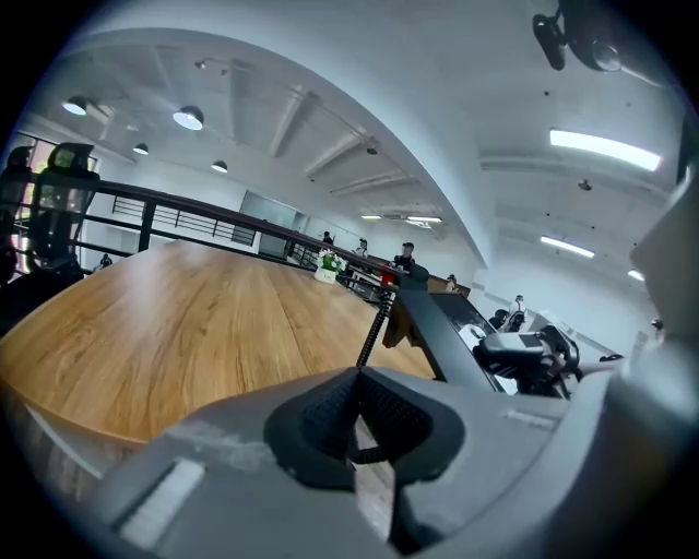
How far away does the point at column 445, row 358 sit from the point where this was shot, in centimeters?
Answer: 13.4
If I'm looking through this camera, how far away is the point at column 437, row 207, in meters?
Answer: 3.801
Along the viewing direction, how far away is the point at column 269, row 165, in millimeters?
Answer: 4230
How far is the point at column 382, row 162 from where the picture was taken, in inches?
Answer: 122.3
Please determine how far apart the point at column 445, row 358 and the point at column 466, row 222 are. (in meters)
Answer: 2.850
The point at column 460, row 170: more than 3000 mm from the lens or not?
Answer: nope
